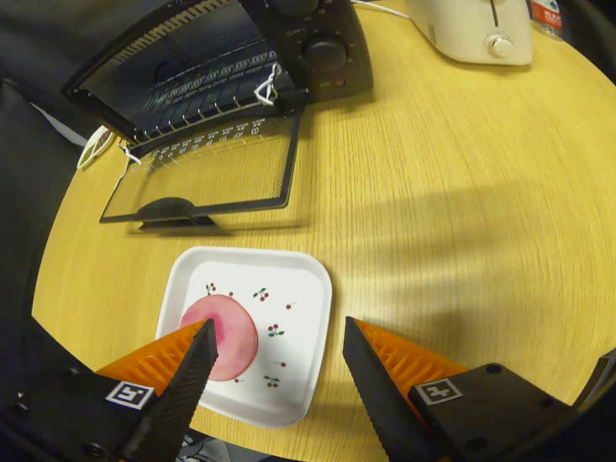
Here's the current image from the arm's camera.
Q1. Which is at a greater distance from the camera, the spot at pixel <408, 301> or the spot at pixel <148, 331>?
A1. the spot at pixel <148, 331>

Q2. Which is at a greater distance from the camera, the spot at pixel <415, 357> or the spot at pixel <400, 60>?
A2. the spot at pixel <400, 60>

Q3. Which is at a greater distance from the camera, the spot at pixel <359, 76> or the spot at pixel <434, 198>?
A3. the spot at pixel <359, 76>

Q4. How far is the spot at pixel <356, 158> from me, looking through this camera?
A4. 217mm

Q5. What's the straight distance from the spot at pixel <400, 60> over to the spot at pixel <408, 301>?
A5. 303mm

